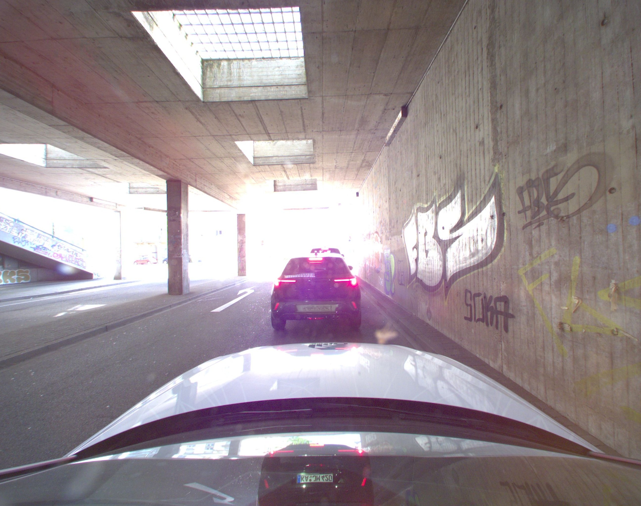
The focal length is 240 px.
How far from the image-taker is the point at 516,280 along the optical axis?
8.39ft

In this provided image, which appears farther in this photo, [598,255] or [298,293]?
[298,293]

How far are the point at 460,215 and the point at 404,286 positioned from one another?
290 cm

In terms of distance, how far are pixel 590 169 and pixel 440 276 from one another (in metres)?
2.59

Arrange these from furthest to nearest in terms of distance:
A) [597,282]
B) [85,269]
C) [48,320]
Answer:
1. [85,269]
2. [48,320]
3. [597,282]

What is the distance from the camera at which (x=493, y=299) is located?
9.64 ft

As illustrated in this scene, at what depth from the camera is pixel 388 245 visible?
7.66 metres

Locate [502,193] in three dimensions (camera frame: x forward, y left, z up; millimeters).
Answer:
(2746, -2027, 658)

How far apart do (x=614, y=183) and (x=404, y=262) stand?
14.9ft

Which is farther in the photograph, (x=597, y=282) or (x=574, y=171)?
(x=574, y=171)

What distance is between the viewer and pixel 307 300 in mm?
4311

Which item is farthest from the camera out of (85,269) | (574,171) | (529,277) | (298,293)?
(85,269)

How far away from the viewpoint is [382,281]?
332 inches

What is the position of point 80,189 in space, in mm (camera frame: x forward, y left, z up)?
(11885, 12127, 3023)

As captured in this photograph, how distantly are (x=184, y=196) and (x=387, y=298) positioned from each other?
26.1ft

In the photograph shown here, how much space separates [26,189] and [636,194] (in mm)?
18039

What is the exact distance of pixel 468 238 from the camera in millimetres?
3396

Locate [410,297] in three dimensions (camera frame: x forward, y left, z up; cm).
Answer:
(576, -204, -109)

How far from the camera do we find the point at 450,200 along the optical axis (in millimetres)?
3833

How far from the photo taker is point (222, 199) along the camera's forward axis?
12.2m

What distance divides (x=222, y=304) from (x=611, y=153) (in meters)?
7.79

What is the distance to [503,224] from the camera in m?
2.73

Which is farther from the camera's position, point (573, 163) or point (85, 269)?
point (85, 269)
